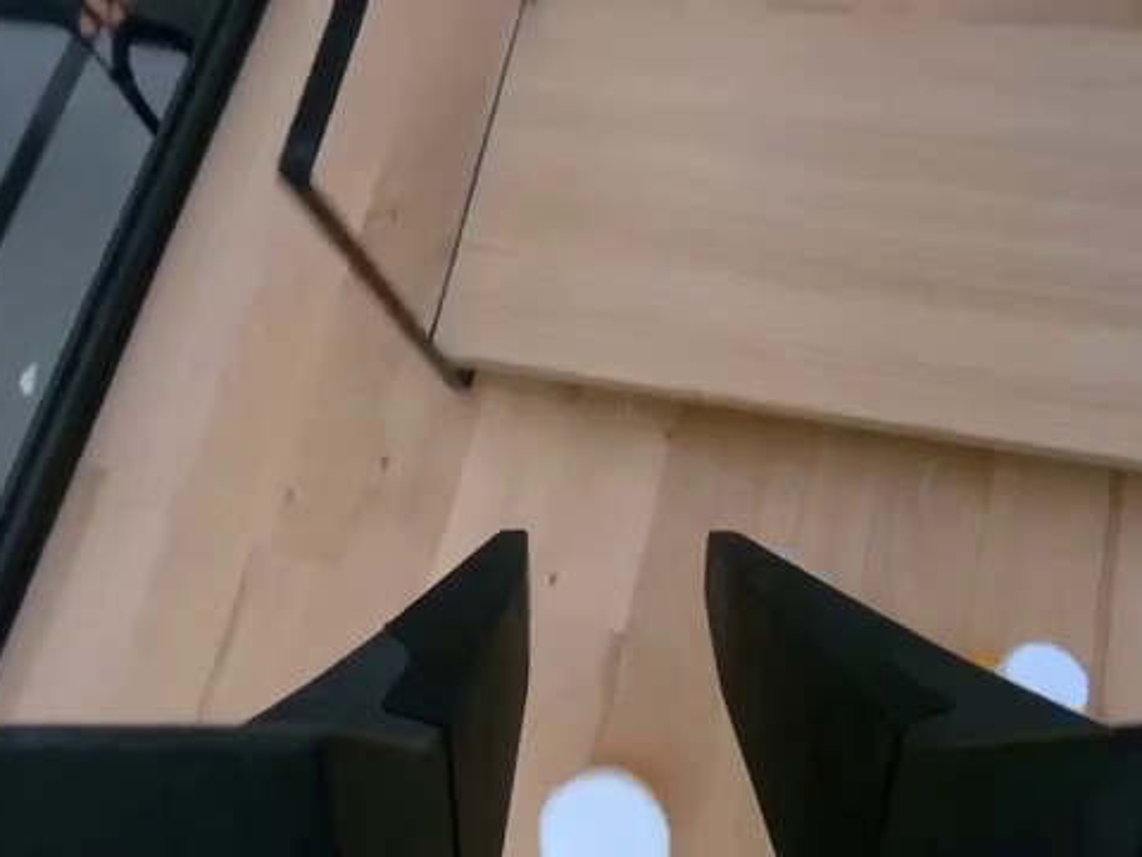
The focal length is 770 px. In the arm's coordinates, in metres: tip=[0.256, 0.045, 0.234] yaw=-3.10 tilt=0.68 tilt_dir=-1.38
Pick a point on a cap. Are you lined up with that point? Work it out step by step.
Cap: at (605, 817)
Where the gripper would land if lowered straight down: (636, 652)
Gap right in the picture ≈ -0.012 m
Gap up in the picture ≈ -0.059 m
Picture right, in the arm's axes = (cos(yaw), sin(yaw)) = (cos(-3.10), sin(-3.10)) = (-0.999, -0.042)
Picture up, in the arm's axes = (-sin(yaw), cos(yaw)) = (0.042, -0.999)
Move = gap right × picture right + gap up × picture up = -0.012 × (-0.999, -0.042) + (-0.059) × (0.042, -0.999) = (0.010, 0.059) m
Goal = tip + move = (0.256, 0.045) + (0.010, 0.059) = (0.266, 0.104) m
Length of the move = √(0.010² + 0.059²) = 0.060 m
Lined up (within 0.02 m)? 0.060 ≥ 0.02, so no
